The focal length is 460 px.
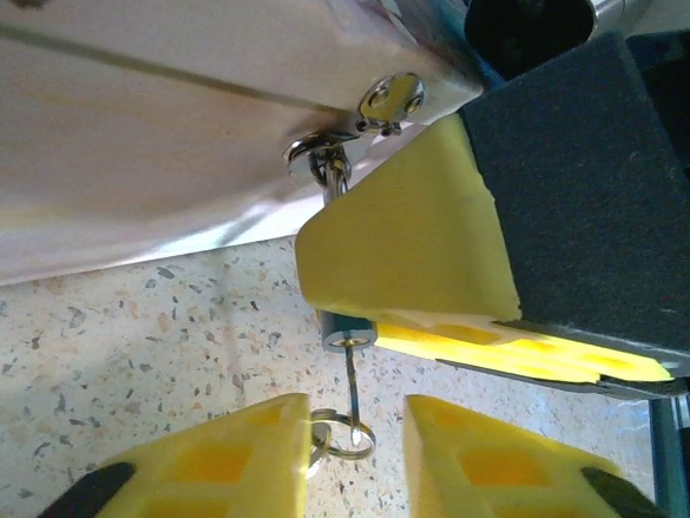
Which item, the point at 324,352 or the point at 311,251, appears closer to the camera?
the point at 311,251

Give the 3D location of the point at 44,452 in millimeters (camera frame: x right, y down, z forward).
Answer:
(-59, 38, 91)

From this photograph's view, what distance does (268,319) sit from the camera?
147 mm

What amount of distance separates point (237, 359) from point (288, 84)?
8.2 cm

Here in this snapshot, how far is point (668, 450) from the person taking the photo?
1.272ft

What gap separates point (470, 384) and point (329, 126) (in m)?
0.156

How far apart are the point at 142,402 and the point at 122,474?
48 millimetres

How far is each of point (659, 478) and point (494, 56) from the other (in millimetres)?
355

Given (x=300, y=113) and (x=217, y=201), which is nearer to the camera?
(x=300, y=113)

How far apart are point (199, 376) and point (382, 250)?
7.1 cm

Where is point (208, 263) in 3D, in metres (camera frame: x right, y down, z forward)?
(-0.042, 0.001, 0.141)

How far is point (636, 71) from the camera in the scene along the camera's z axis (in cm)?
7.4

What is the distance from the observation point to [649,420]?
388 millimetres

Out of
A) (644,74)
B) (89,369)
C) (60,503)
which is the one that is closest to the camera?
(60,503)

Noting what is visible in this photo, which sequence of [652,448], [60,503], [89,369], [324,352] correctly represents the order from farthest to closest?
1. [652,448]
2. [324,352]
3. [89,369]
4. [60,503]

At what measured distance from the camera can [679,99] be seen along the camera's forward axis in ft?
0.268

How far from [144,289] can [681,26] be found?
159mm

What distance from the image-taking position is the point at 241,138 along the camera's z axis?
0.089 metres

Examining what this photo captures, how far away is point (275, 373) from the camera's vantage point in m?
0.139

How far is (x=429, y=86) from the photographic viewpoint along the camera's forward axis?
109mm

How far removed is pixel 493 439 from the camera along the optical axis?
2.83 inches

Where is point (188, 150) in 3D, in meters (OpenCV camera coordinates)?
(-0.029, -0.020, 0.085)

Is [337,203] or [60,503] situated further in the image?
[337,203]
